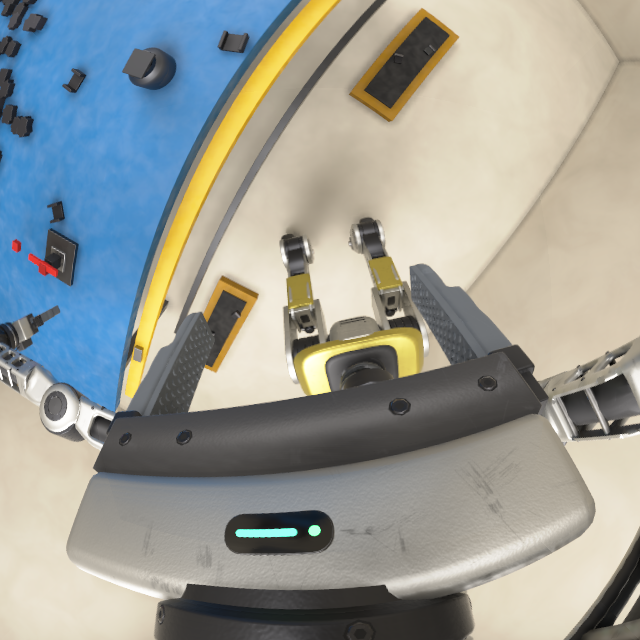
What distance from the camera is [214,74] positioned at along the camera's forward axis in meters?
0.430

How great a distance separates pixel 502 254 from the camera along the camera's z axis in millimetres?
1412

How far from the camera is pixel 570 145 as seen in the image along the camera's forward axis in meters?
1.074

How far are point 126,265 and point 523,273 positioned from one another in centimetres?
163.8

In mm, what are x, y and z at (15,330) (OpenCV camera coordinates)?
(-664, 23, 397)

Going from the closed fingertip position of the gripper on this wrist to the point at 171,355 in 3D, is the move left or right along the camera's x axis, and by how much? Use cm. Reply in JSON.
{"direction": "left", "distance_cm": 5.8}

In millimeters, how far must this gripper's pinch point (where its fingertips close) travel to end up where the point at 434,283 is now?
65

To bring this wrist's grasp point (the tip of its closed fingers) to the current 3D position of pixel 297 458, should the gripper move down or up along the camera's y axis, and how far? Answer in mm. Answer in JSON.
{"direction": "down", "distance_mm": 35}

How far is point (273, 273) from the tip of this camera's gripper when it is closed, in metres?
1.359

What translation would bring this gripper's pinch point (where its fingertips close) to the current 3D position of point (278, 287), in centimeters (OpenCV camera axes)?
(-20.8, -16.1, 136.4)

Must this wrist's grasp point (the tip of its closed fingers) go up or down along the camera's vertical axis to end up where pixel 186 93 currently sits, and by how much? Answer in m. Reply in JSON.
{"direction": "up", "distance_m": 0.465}

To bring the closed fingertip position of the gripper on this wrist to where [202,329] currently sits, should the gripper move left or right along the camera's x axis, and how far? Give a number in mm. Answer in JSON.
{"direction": "left", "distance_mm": 55}

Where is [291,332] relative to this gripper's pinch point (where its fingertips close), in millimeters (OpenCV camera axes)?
(-64, 40, 590)

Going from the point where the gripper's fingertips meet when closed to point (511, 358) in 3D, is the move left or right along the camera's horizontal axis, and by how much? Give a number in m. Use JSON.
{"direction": "right", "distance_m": 0.064}

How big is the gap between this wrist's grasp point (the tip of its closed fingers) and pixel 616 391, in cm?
26.7

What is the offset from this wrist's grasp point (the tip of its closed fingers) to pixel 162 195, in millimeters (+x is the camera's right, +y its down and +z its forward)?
(-348, -273, 409)

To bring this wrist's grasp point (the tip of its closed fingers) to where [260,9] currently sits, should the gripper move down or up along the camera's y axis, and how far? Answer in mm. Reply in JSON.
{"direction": "up", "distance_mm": 626}

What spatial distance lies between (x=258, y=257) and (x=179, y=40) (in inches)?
42.83

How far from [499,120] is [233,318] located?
174.3cm

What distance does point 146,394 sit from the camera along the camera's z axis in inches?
3.85
